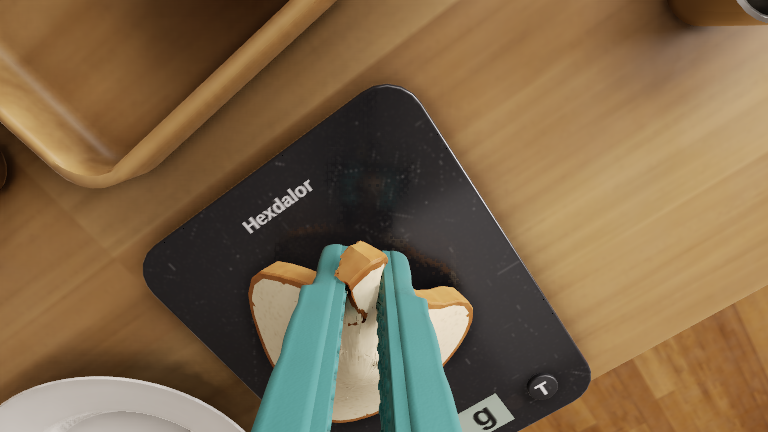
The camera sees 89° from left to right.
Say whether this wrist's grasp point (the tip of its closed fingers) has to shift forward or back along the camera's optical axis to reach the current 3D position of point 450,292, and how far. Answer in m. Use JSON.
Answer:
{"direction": "forward", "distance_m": 0.023}

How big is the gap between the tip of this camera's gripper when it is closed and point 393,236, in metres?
0.04

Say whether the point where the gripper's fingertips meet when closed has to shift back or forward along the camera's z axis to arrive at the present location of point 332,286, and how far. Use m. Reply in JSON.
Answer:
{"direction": "back", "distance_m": 0.040}

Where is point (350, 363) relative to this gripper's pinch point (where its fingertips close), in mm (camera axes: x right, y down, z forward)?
(-4, 37, -13)

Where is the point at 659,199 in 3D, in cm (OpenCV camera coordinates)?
(15.3, -0.9, 21.7)

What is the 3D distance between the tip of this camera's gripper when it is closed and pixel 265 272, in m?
0.04

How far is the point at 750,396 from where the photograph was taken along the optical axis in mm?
1231

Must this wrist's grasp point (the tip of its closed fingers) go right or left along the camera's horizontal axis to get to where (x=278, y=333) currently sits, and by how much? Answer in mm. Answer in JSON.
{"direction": "left", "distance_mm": 40}

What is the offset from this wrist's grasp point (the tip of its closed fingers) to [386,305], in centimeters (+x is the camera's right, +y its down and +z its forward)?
(1.0, 0.7, -4.4)

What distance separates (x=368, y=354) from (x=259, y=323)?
6.2 centimetres

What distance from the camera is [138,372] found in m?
0.24

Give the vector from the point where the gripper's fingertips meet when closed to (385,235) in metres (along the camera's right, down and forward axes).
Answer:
(0.009, -0.011, 0.032)

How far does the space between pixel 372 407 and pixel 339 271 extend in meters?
0.12

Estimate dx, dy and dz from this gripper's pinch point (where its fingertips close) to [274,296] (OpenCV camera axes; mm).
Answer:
(-40, 14, 5)

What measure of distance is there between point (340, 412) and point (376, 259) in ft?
0.41

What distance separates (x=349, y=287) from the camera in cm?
13.1

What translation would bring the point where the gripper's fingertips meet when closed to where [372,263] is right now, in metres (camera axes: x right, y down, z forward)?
(0.005, -0.005, -0.036)

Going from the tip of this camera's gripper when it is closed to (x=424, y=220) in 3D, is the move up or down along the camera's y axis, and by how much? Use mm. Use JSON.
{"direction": "up", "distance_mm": 19}

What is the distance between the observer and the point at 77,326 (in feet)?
0.75

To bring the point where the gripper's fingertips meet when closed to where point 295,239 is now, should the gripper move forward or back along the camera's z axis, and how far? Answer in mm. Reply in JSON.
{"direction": "forward", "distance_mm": 31}
